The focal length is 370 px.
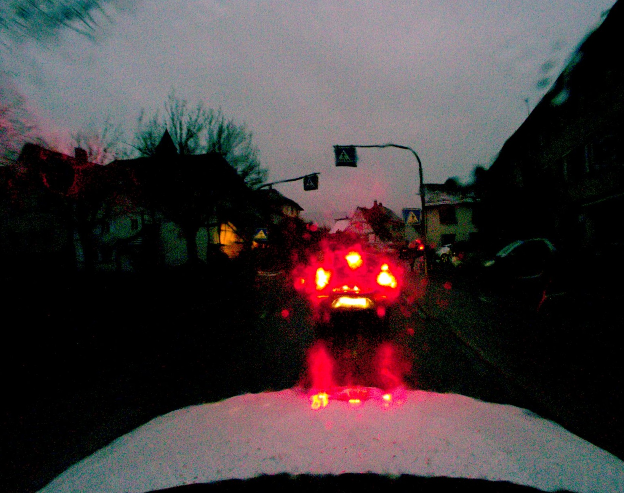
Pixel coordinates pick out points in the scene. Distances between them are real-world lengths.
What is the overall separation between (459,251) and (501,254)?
30.3 feet

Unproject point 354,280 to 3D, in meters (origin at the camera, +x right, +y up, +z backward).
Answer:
(0.87, -0.66, -7.32)

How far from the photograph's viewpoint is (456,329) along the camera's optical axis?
6541 mm

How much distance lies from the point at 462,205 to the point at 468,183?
4323 millimetres

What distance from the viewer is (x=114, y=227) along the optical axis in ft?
106

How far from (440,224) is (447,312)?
113 feet

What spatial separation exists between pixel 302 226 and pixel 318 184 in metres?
11.1

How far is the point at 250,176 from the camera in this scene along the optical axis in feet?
57.2

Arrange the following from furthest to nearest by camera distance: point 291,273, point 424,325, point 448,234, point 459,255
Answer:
point 448,234
point 291,273
point 459,255
point 424,325

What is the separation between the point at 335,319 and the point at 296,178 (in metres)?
18.8

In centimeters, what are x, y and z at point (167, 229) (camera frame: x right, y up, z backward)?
(-1162, 137, -3108)

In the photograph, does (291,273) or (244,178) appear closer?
(244,178)

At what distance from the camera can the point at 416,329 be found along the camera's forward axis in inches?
269

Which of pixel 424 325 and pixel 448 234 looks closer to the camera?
pixel 424 325

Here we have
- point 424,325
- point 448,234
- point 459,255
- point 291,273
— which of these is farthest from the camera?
point 448,234

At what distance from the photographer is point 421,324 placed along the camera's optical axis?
724 cm

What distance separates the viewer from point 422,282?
1481 centimetres

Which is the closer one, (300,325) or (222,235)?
(300,325)

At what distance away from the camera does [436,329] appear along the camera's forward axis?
6.83m

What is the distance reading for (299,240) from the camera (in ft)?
112

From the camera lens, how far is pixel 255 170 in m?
17.0

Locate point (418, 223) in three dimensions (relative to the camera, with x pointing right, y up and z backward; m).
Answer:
(4.94, 1.02, -16.67)

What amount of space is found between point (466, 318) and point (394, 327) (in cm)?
159
